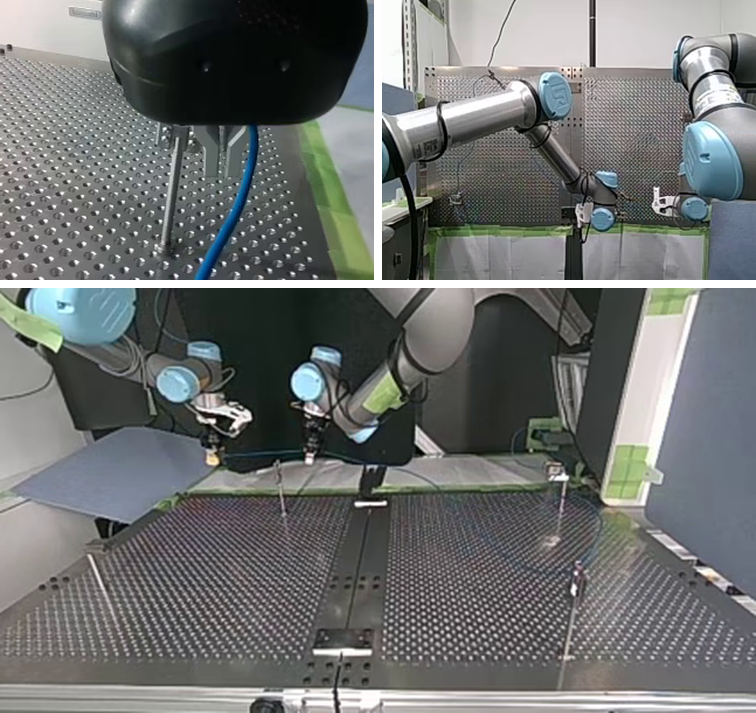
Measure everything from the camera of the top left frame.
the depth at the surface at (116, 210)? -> 34.2 centimetres
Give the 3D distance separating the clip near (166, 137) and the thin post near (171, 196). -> 5.3 centimetres
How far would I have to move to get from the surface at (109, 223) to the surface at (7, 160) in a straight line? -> 14.6 centimetres
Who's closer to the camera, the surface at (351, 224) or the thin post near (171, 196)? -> the thin post near (171, 196)
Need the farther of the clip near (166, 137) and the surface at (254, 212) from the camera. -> the surface at (254, 212)
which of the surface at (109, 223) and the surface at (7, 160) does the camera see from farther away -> the surface at (7, 160)
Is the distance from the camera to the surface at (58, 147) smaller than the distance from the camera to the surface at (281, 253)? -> no
